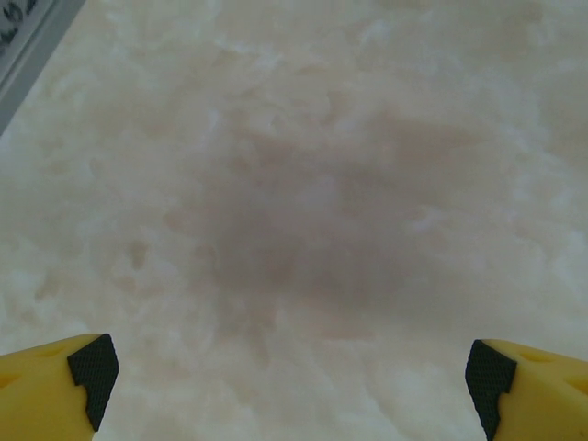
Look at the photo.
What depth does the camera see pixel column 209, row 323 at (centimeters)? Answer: 16.3 centimeters
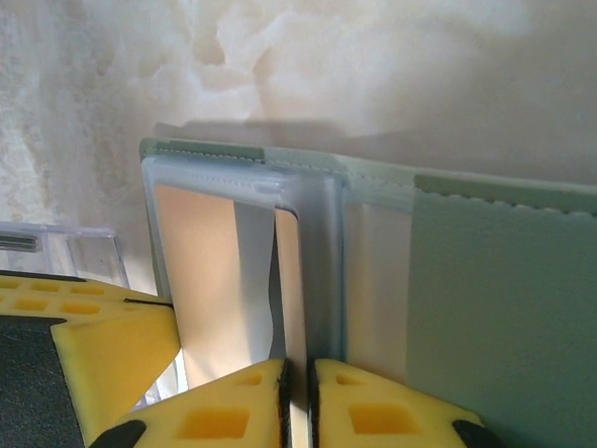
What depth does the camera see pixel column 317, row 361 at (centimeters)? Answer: 8.6 centimeters
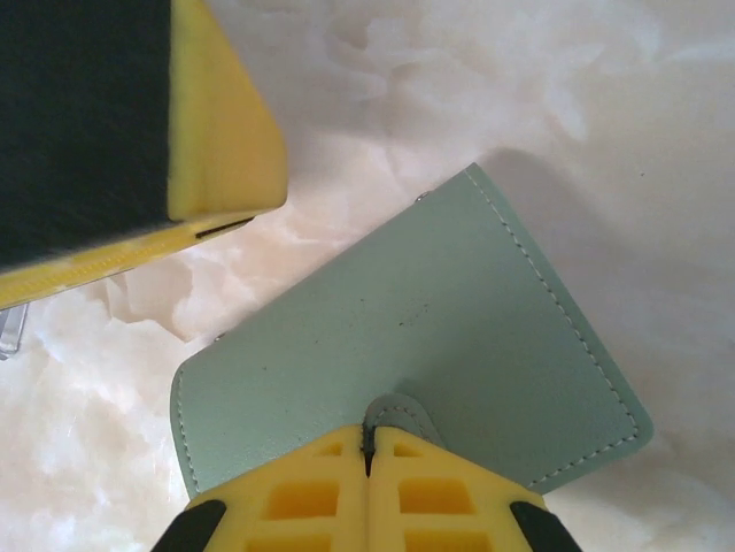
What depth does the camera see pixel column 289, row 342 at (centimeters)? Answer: 12.6 centimeters
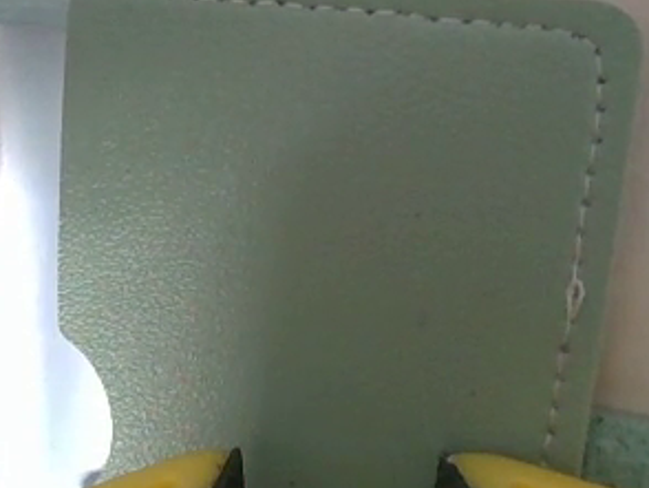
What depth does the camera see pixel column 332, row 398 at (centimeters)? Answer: 9.5 centimeters
